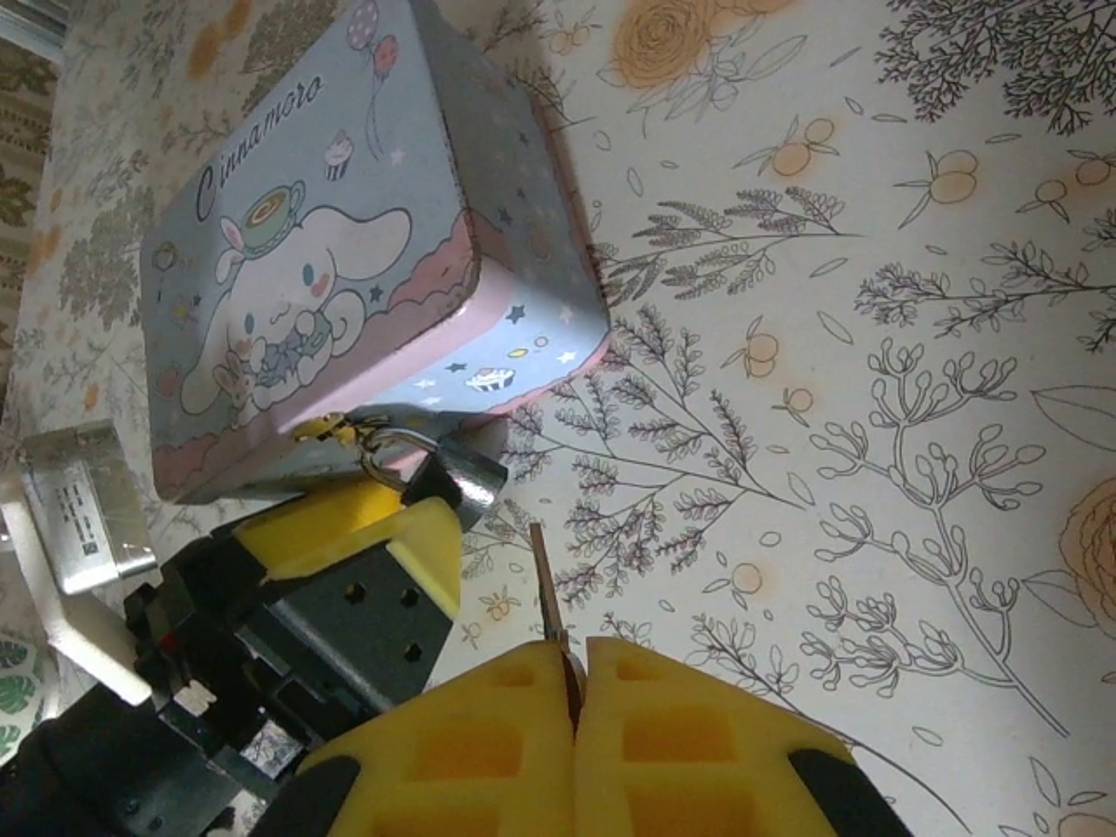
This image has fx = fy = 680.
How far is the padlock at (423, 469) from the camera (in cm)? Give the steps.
Real span ≈ 5.1 cm
Endpoints: (361, 443), (494, 499)
Span in pixels = √((494 - 361)² + (499 - 443)²) = 144 px
Distance from the camera = focal length × real span / span in pixels = 680 × 5.1 / 144 = 24.1 cm
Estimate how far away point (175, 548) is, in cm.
38.9
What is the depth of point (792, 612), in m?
0.193
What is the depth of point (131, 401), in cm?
44.7
